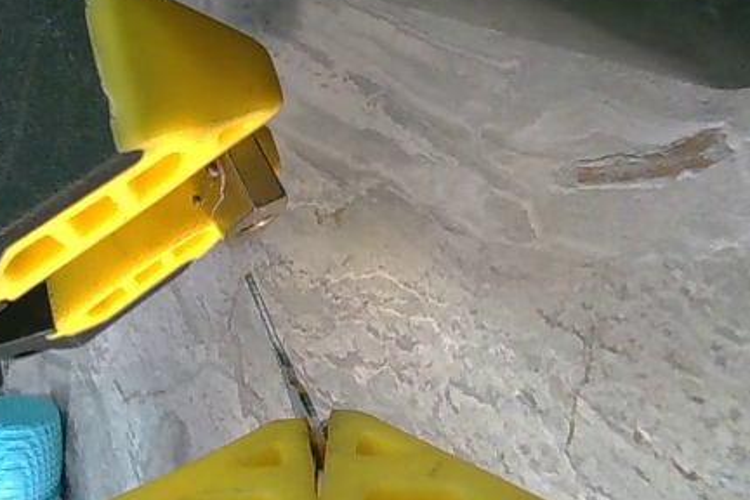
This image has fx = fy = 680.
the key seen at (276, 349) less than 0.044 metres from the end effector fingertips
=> no
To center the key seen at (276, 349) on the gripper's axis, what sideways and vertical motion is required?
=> left by 0.009 metres, down by 0.039 metres
